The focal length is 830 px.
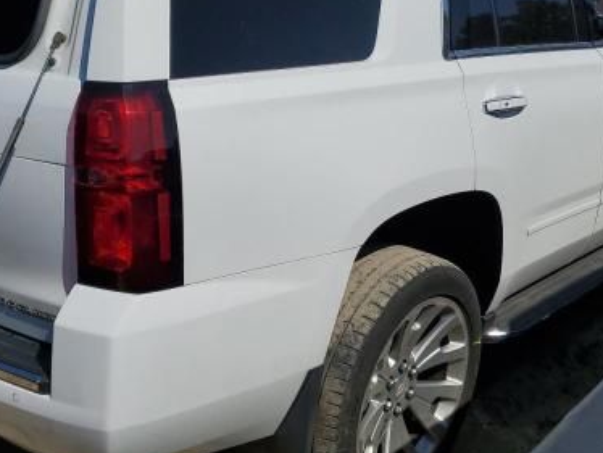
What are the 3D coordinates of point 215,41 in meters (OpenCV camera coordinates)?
(-0.21, -0.46, 2.00)

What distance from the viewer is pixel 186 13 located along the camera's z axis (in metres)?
1.94

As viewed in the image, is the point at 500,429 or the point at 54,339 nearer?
the point at 54,339

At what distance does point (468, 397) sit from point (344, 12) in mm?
1442

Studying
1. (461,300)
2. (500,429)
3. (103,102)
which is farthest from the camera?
(500,429)

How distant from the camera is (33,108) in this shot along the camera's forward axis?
1.94 m

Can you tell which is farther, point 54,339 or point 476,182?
point 476,182

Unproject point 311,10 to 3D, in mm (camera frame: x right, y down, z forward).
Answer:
(29, -598, 2258)

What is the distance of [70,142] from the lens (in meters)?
1.89

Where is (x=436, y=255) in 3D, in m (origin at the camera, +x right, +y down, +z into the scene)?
(0.47, 0.10, 2.97)

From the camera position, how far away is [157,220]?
1902 mm

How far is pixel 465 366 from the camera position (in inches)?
116

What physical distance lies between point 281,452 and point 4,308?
86 centimetres

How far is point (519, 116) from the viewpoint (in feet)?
9.51

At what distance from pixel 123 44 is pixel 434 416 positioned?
5.67 feet

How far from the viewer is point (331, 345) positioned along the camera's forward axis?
7.76 ft

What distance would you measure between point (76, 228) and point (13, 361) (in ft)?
1.28

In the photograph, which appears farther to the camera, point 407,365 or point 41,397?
point 407,365

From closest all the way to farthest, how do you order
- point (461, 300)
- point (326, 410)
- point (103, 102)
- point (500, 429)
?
point (103, 102), point (326, 410), point (461, 300), point (500, 429)

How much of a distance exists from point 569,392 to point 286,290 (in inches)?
78.8

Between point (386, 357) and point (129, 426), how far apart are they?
35.6 inches

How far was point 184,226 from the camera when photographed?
6.34ft

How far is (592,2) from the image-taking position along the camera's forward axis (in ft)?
11.8
